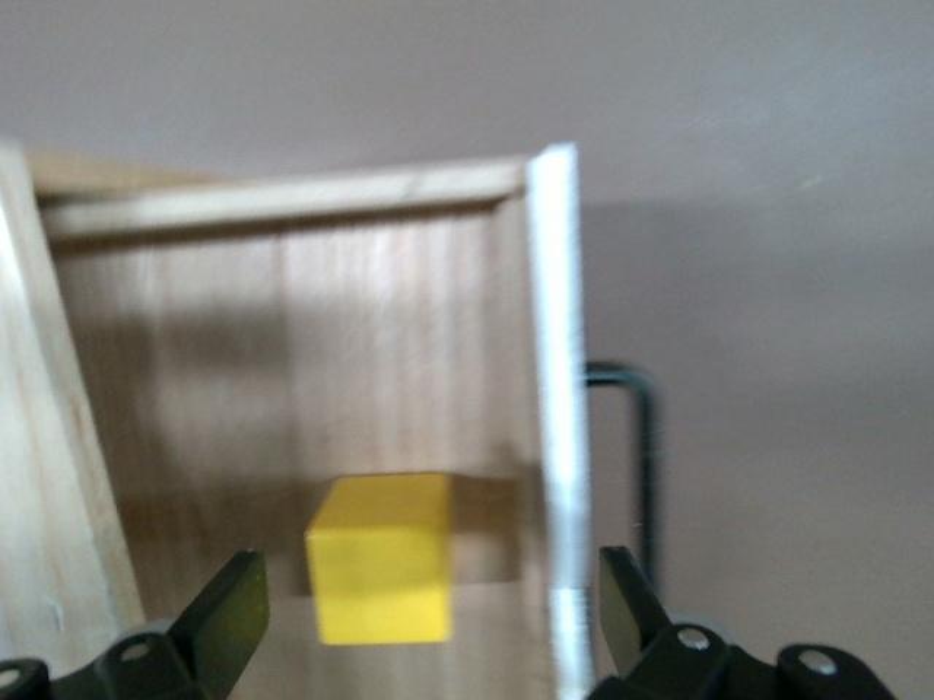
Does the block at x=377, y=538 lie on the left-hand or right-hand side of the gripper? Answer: Left for the block at x=377, y=538.
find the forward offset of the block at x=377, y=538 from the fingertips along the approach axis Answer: Close to 2.3 cm.
